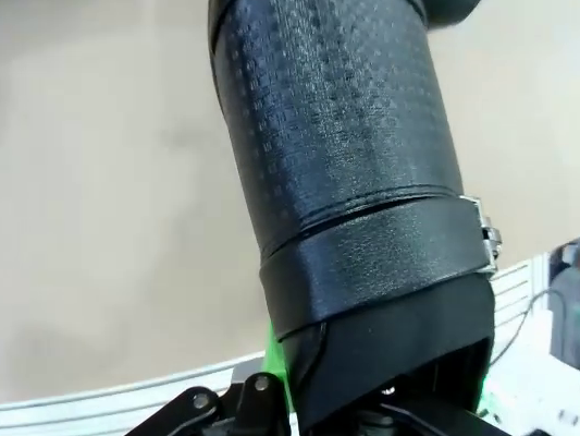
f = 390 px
Operator: What's the z-distance of pixel <244, 48> from the camera? No need to be exact. Use a full sentence.
Robot: The depth at pixel <244, 48> is 11 cm.
Operator: i need the depth for pixel <189, 45>
No need to be exact. Use a full sentence.
Robot: By my estimate, pixel <189, 45> is 29 cm from the camera.
Operator: Tell me how far into the scene pixel <371, 328> sits, measured from the camera. No need to be exact. Use a full sentence.
Robot: The distance from the camera to pixel <371, 328> comes out to 9 cm.
